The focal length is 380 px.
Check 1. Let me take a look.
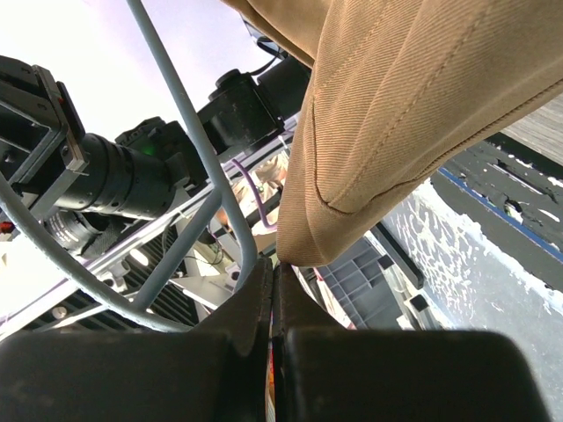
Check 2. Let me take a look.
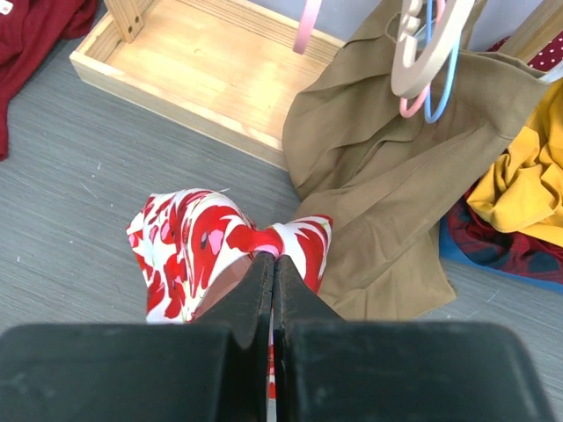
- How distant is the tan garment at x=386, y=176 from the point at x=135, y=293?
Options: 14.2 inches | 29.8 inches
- 14.2 inches
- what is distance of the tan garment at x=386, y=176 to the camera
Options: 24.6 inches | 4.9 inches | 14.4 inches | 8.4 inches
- 14.4 inches
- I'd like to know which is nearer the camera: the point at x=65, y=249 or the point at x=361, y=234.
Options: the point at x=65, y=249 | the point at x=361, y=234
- the point at x=361, y=234
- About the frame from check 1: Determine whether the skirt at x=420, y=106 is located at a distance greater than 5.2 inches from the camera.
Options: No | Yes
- No
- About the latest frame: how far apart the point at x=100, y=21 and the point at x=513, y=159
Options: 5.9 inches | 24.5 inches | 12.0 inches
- 24.5 inches
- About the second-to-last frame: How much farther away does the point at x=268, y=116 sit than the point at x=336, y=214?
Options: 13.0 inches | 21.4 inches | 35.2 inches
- 13.0 inches
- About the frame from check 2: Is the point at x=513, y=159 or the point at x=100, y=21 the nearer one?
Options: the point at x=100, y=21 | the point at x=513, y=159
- the point at x=513, y=159
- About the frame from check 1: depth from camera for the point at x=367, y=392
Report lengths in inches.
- 1.2 inches.
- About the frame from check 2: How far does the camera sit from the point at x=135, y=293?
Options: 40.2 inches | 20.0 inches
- 20.0 inches
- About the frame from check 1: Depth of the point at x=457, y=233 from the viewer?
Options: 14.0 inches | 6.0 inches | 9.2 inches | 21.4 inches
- 14.0 inches
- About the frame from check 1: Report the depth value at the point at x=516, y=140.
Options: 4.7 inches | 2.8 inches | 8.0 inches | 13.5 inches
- 8.0 inches
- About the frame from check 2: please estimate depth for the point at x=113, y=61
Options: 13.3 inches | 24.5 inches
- 24.5 inches
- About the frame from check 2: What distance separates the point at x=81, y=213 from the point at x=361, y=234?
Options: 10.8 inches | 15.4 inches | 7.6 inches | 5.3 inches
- 15.4 inches
